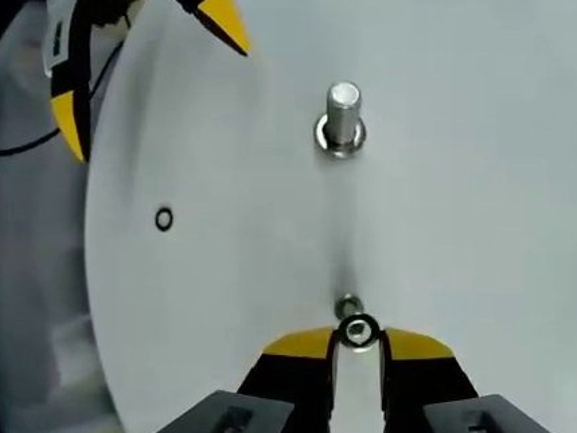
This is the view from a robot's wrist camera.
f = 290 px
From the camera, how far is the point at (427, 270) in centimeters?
18.2

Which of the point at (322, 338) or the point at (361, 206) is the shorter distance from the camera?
point at (322, 338)

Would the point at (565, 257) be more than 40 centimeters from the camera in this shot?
No.

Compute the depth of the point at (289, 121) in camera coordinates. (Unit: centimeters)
21.2

